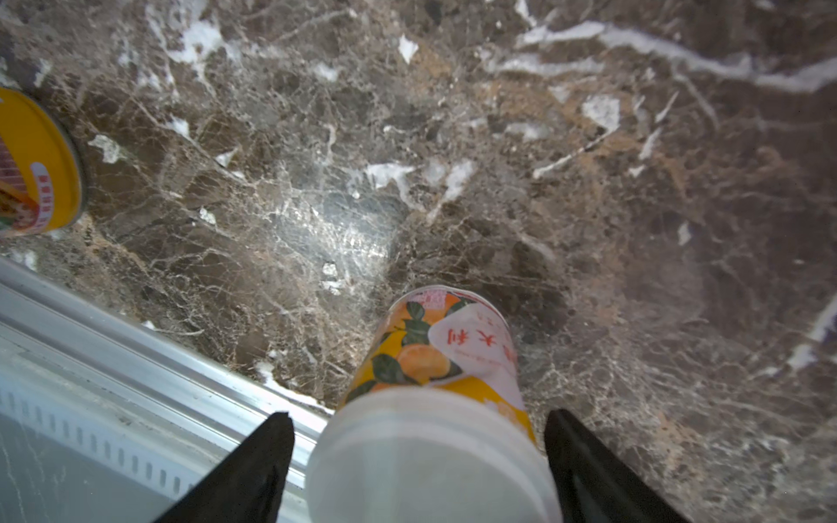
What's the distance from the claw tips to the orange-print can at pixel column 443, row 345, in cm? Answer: About 2.9 centimeters
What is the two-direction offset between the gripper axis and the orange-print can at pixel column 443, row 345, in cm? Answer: Right: 0.8 centimeters / up: 2.8 centimeters
